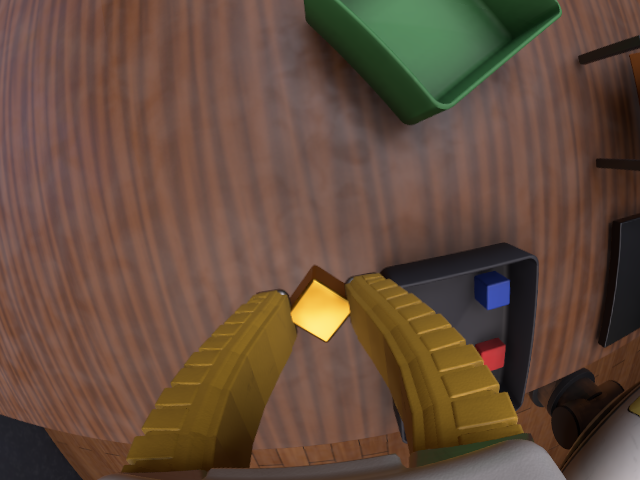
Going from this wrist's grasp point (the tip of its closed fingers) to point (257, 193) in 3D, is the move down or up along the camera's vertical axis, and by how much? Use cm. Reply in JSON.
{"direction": "up", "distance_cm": 7.4}

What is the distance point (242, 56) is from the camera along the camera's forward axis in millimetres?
229

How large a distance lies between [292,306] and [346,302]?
0.028 meters

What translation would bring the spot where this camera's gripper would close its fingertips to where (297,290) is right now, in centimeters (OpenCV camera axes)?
(-1.3, -0.9, 1.0)

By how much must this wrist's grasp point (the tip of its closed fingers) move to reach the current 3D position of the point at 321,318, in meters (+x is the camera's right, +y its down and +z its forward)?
(0.001, 0.004, -0.003)

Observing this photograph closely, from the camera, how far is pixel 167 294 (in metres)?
0.273

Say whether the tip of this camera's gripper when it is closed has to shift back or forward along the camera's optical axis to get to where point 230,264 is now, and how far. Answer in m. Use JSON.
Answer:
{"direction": "forward", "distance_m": 0.102}

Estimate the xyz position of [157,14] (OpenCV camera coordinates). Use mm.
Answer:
(-150, -208, 216)

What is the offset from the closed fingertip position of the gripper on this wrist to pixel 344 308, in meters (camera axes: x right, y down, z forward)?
(0.012, -0.002, -0.004)

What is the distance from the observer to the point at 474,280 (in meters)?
0.263

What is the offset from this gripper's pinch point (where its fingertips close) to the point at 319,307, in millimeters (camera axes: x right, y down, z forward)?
(0, -2, -4)

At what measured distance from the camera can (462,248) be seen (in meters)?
0.263

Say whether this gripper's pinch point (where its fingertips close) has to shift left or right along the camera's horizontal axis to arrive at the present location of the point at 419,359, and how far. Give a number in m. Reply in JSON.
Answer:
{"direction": "right", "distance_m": 0.028}

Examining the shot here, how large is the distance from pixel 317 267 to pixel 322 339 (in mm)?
40

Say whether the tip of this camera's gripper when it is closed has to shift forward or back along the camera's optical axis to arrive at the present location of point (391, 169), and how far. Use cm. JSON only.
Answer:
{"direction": "forward", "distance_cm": 8.5}

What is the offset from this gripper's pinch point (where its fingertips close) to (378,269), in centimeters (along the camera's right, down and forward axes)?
(4.9, -1.2, 10.3)

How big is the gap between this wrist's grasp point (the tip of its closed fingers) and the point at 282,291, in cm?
2.2

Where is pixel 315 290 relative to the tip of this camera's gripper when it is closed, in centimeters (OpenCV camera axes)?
(-0.2, -1.1, -0.6)

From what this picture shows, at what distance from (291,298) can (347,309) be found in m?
0.034

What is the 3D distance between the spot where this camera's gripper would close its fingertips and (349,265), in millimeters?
106
